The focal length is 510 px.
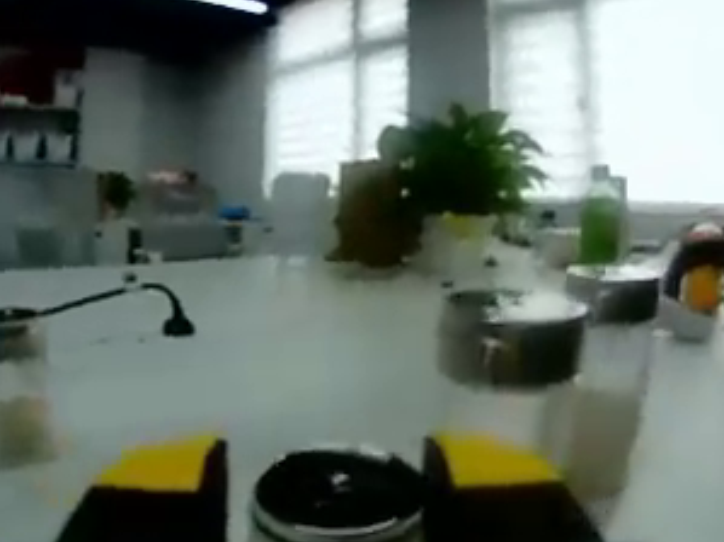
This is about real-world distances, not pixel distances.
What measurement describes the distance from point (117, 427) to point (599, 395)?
298 mm

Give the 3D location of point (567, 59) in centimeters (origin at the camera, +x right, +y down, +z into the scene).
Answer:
(113.2, -110.8, 239.6)

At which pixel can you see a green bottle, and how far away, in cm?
(596,226), 65.5 cm

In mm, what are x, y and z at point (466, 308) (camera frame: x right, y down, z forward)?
(36, 13, 175)

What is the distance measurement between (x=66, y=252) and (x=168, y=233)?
92.7 cm

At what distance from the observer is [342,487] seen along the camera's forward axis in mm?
116

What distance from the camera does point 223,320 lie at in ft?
2.080

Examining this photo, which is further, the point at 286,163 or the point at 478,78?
the point at 286,163

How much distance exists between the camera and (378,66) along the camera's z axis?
11.271 feet

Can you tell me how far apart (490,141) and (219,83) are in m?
4.725

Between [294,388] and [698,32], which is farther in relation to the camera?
[698,32]

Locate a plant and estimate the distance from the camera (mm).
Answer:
(461,168), 986 mm

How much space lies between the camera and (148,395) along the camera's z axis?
368 mm

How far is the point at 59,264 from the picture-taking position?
1266mm

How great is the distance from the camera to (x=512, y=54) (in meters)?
2.634

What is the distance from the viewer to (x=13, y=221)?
1.199m

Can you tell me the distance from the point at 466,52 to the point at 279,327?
2748 millimetres

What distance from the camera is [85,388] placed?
0.363m

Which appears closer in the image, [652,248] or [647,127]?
[652,248]
